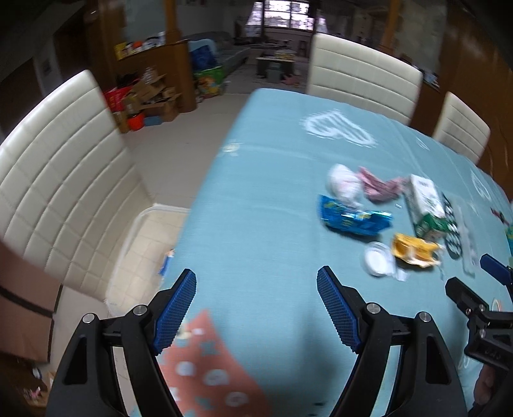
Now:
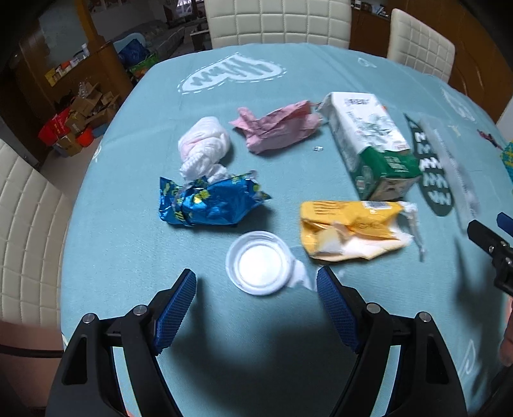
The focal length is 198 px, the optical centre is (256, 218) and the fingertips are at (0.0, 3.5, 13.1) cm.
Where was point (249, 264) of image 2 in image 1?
[372, 259]
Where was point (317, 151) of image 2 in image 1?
[398, 207]
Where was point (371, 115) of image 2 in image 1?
[429, 194]
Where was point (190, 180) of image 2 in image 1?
[349, 204]
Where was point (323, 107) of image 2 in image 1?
[406, 183]
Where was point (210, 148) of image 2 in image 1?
[358, 190]
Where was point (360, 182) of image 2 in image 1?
[418, 229]
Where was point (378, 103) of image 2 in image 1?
[433, 187]
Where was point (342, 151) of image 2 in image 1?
[411, 211]
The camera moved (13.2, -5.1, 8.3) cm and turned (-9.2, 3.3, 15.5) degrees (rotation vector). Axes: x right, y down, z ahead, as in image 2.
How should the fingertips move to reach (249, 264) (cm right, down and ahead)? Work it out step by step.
In image 1: (372, 259)
Lens distortion: too large to triangulate
Estimated depth ≈ 12.8 cm
Right of the camera = (x − centre x) × depth / focal length = (249 − 256) × 12.8 / 198 = -0.5 cm
Down from the camera = (y − centre y) × depth / focal length = (264 − 218) × 12.8 / 198 = 3.0 cm
Offset = (right, down, depth) − fingertips = (-0.5, 3.0, 12.8) − (0.0, 3.5, 13.1) = (-0.5, -0.5, -0.3) cm
Would closing now pinch that exact spot? yes
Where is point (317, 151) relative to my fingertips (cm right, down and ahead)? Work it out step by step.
In image 1: (398, 207)
Lens distortion: too large to triangulate
Estimated depth ≈ 16.7 cm
Right of the camera ≈ 5.6 cm
Down from the camera ≈ -6.1 cm
Offset = (right, down, depth) − fingertips = (5.6, -6.1, 16.7) − (0.0, 3.5, 13.1) = (5.6, -9.6, 3.6) cm
Would closing now pinch that exact spot? no
